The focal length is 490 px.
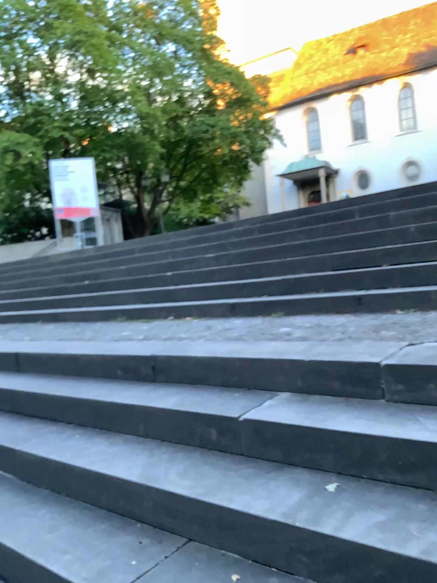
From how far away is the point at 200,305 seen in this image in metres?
4.57

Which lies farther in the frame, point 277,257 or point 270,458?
point 277,257

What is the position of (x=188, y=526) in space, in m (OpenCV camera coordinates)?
(-0.09, 0.76, 1.54)

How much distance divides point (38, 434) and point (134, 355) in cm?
61

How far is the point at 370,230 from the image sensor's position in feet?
14.6

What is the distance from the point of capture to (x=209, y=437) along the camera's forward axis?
1.90 meters

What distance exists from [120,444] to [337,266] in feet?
8.80

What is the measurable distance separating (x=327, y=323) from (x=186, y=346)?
2.78ft

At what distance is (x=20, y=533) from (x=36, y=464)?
42 centimetres

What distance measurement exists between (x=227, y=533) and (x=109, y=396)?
42.8 inches

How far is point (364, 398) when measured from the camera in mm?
1802

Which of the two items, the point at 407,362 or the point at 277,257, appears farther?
the point at 277,257

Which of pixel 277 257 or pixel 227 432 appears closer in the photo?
pixel 227 432

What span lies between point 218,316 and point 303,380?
219cm

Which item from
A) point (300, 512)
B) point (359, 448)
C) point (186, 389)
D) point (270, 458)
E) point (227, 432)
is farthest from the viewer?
point (186, 389)

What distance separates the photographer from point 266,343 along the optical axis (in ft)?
8.01

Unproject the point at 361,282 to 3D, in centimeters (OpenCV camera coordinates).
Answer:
(111, -2, 374)

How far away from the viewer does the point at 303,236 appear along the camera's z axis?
16.2 ft

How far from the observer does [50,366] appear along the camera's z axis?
3.13 meters

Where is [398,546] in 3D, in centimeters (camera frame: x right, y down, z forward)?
(42, 61, 113)

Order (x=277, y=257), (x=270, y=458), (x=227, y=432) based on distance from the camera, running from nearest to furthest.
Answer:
(x=270, y=458) → (x=227, y=432) → (x=277, y=257)

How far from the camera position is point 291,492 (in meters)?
1.47

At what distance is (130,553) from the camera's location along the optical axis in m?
1.50
